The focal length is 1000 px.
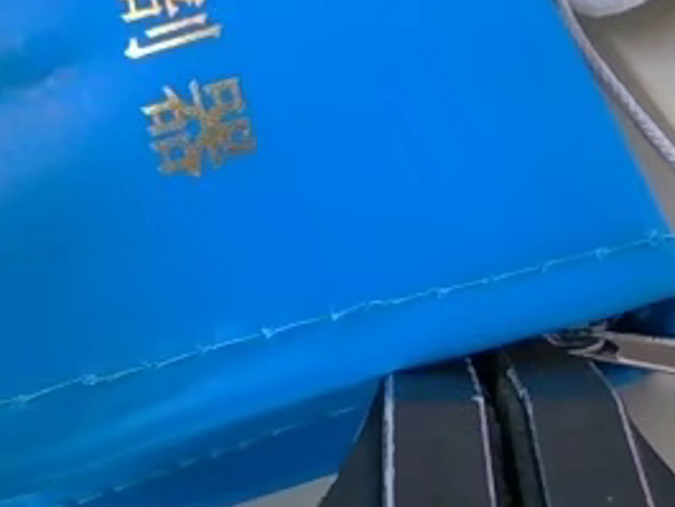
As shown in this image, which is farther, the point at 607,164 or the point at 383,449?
the point at 607,164

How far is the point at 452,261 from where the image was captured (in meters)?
0.091

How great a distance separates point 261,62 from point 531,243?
0.129ft

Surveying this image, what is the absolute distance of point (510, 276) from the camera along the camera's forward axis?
0.089m

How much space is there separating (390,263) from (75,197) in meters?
0.035

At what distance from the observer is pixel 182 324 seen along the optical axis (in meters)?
0.095

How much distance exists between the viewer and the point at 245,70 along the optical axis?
0.368ft

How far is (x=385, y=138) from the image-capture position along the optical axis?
10.2 cm

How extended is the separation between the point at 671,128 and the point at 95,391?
72 mm

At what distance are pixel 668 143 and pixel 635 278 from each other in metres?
0.034

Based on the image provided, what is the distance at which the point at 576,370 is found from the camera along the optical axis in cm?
8.2

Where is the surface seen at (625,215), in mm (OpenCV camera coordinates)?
(27, -4, 92)

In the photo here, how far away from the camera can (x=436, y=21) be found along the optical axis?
109 mm

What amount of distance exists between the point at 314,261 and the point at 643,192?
0.032 meters

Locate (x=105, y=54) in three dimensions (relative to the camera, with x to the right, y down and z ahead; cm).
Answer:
(-2.6, -2.3, 11.6)

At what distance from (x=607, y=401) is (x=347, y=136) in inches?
1.61

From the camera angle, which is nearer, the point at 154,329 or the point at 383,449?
the point at 383,449

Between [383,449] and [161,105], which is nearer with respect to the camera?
[383,449]

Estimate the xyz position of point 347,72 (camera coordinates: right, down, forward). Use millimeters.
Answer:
(1, -19, 108)

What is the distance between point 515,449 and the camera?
0.073m

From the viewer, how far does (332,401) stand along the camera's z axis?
3.66 inches
